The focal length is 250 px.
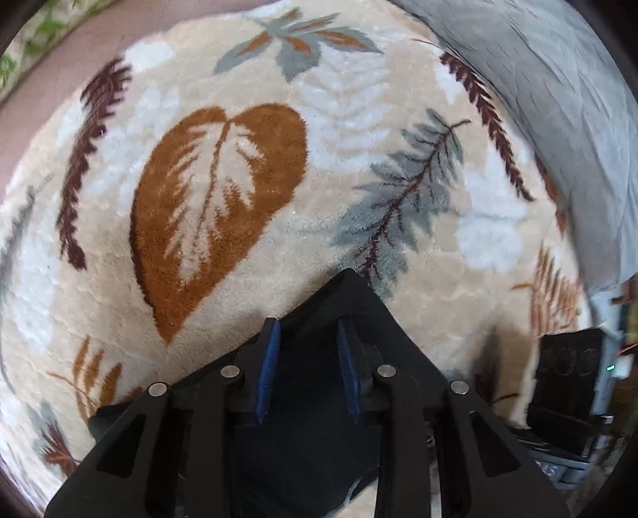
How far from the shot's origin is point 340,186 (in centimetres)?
14.6

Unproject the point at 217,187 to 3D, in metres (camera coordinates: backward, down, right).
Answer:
(-0.139, -0.046, -0.055)

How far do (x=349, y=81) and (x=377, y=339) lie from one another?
19.5 cm

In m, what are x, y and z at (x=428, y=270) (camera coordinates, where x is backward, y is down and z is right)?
(-0.147, 0.006, 0.080)

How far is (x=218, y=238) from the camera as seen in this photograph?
0.14 metres

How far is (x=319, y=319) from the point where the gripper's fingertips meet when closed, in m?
0.009

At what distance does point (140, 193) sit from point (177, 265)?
6.0cm

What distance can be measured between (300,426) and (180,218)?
0.14 m

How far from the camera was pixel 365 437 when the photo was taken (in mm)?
117

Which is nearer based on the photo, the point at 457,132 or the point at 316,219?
the point at 316,219

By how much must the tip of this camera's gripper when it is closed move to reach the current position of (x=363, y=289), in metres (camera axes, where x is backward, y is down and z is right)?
(-0.004, -0.019, 0.032)

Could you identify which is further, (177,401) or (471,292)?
(471,292)

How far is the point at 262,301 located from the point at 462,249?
0.14 meters

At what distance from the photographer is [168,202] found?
0.14 m

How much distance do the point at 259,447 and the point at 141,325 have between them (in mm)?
101

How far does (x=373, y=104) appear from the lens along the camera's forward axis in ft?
0.52

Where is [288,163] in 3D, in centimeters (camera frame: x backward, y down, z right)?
(-14.6, -6.2, -1.2)

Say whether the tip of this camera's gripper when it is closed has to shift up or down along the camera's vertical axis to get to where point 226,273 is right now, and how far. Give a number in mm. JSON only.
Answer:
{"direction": "up", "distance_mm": 28}

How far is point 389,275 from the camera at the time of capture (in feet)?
0.47

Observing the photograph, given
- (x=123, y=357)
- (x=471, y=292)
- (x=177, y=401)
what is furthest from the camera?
(x=471, y=292)

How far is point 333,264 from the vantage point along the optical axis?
14.2cm

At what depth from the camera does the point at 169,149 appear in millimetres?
139

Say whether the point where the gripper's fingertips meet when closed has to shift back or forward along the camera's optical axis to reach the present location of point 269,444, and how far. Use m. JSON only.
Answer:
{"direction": "back", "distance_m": 0.024}

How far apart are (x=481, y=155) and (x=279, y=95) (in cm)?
18.3

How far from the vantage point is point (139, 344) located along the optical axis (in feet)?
0.40

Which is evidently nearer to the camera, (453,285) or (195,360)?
(195,360)

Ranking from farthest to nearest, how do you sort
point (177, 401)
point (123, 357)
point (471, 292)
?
point (471, 292) → point (123, 357) → point (177, 401)
